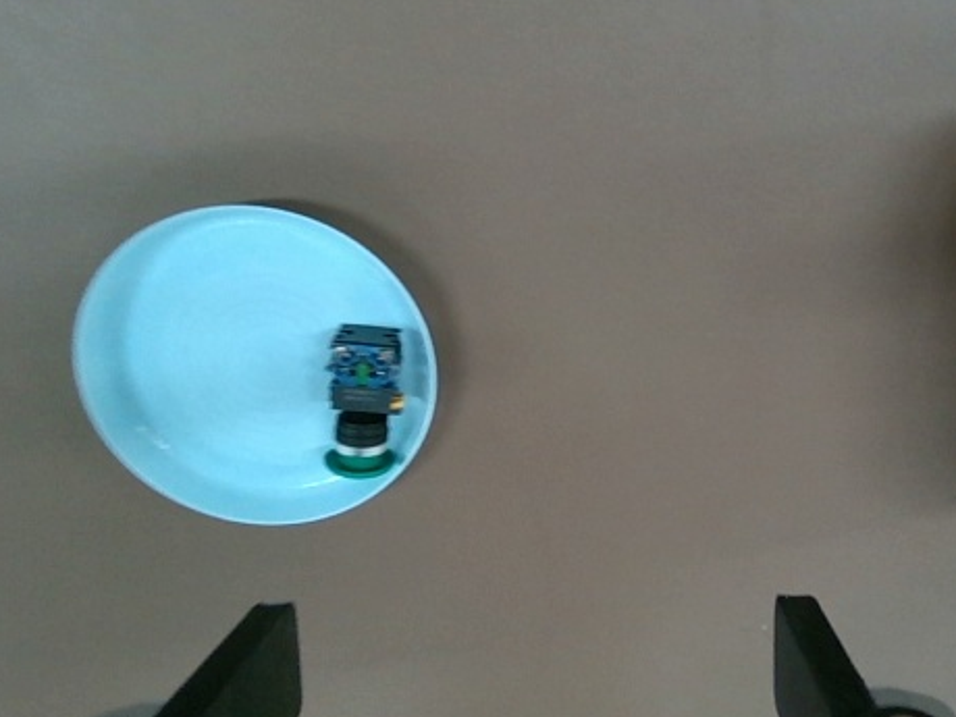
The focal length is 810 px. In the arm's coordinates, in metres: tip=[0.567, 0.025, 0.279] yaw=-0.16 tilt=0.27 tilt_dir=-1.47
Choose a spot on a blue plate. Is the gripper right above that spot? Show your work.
Blue plate: pixel (204, 325)
Going straight down, the gripper lands at: (533, 243)
Gap right in the image ~ -0.178 m
Gap up in the image ~ -0.038 m
Image right, in the arm's axes = (cos(yaw), sin(yaw)) = (cos(-0.16), sin(-0.16)) = (0.987, -0.159)
Image up, in the arm's axes = (-sin(yaw), cos(yaw)) = (0.159, 0.987)
Move = gap right * image right + gap up * image up = -0.178 * (0.987, -0.159) + (-0.038) * (0.159, 0.987) = (-0.182, -0.009) m
Target = tip + move = (0.567, 0.025) + (-0.182, -0.009) = (0.385, 0.016) m
Length of the move = sqrt((-0.182)**2 + (-0.009)**2) = 0.182 m
Lined up (within 0.02 m)? 0.182 >= 0.02, so no
